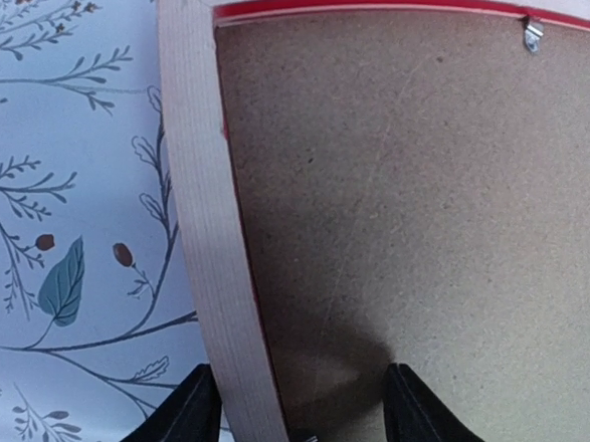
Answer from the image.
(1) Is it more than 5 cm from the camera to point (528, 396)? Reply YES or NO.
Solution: YES
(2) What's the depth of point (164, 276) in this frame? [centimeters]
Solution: 10.0 cm or so.
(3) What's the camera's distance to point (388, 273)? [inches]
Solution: I'd estimate 3.9 in.
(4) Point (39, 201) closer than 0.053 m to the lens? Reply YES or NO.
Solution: NO
